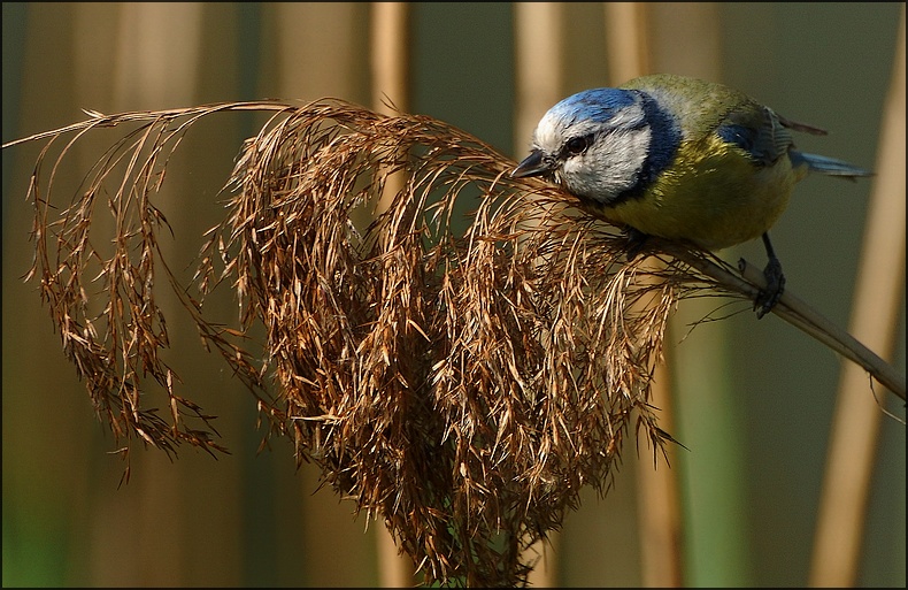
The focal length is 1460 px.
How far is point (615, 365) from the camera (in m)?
0.326
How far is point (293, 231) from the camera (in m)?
0.328
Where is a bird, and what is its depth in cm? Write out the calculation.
Pixel: (679, 163)
Opposite edges: (535, 132), (869, 174)
Apparent size = sqrt((869 - 535)^2 + (174 - 132)^2) = 337 px
Physical size ≈ 9.3 cm
Distance from the camera = focal length * physical size / apparent size = 1460 * 9.3 / 337 = 40.3 cm
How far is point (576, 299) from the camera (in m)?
0.327
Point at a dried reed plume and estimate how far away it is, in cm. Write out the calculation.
Pixel: (383, 321)
Opposite edges: (38, 211), (872, 369)
Apparent size = sqrt((872 - 38)^2 + (369 - 211)^2) = 849 px
Physical size ≈ 19.0 cm
Distance from the camera = focal length * physical size / apparent size = 1460 * 19.0 / 849 = 32.7 cm
